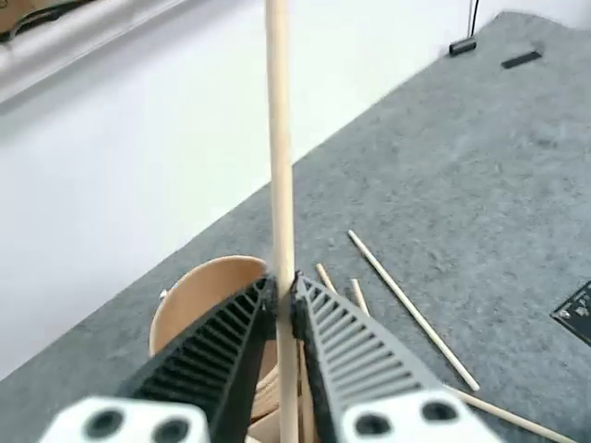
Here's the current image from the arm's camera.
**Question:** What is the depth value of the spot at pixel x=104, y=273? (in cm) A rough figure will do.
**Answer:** 46

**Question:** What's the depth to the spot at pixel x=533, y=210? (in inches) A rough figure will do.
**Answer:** 15

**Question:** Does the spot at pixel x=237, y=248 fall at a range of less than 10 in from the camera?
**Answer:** no

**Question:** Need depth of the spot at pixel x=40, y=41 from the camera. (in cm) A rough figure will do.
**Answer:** 30

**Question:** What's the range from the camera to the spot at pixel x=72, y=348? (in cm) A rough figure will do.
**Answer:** 45

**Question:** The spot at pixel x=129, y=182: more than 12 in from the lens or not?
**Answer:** yes

